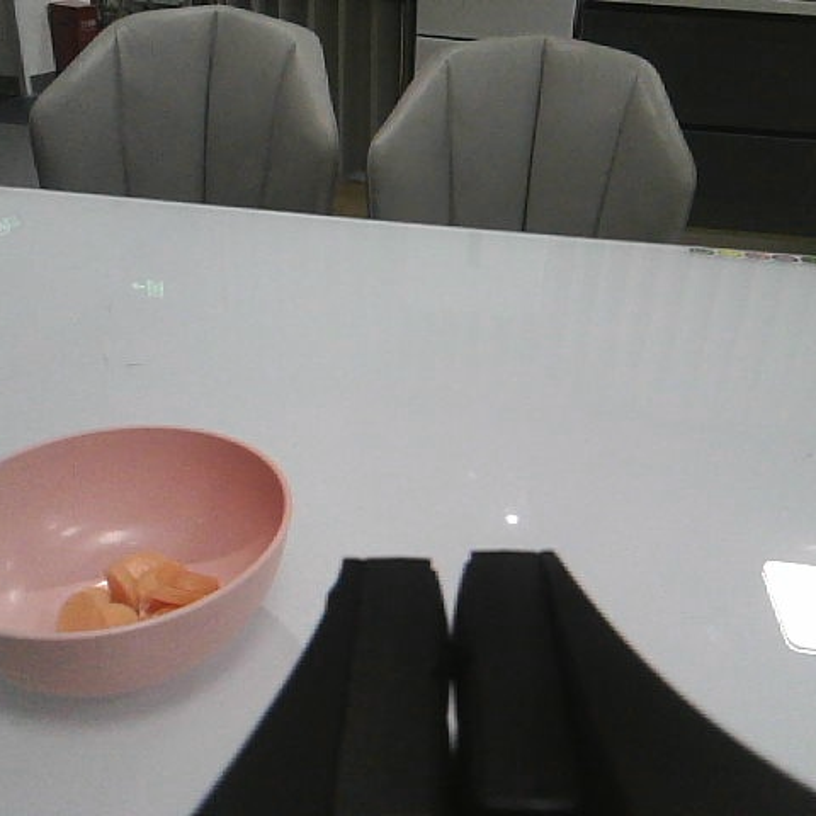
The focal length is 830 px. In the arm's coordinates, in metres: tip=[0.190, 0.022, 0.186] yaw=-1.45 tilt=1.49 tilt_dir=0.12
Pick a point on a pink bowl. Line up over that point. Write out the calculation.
Pink bowl: at (29, 534)
Spot straight below the gripper: (452, 618)
Offset right in the image ≈ -0.168 m
Offset up in the image ≈ 0.195 m
Image right, in the arm's axes = (cos(yaw), sin(yaw)) = (cos(-1.45), sin(-1.45)) = (0.121, -0.993)
Image up, in the arm's axes = (-sin(yaw), cos(yaw)) = (0.993, 0.121)
Move = offset right × image right + offset up × image up = -0.168 × (0.121, -0.993) + 0.195 × (0.993, 0.121) = (0.173, 0.190) m
Goal = tip + move = (0.190, 0.022) + (0.173, 0.190) = (0.363, 0.212) m
Length of the move = √(0.173² + 0.190²) = 0.257 m
Lined up already (within 0.02 m)? 0.257 ≥ 0.02, so no
